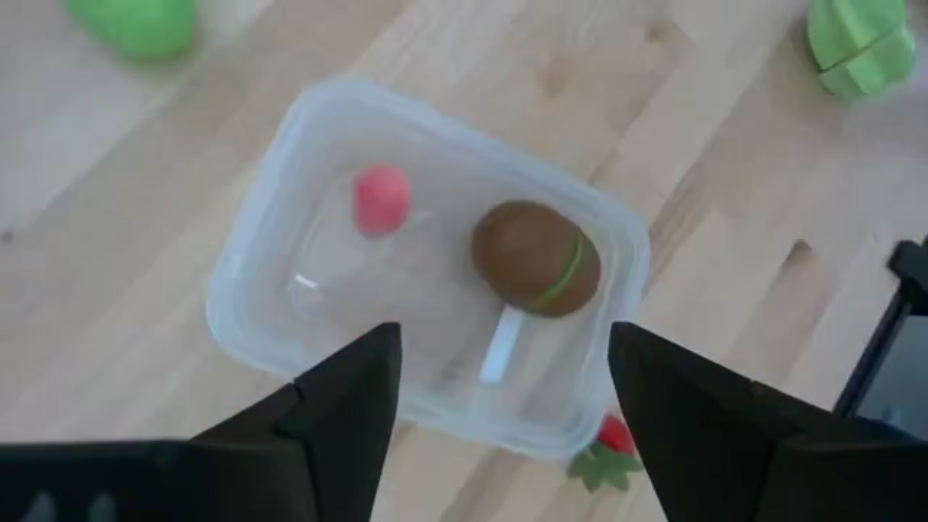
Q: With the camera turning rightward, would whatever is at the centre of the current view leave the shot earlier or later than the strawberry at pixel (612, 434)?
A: earlier
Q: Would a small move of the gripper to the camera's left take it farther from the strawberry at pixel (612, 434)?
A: yes
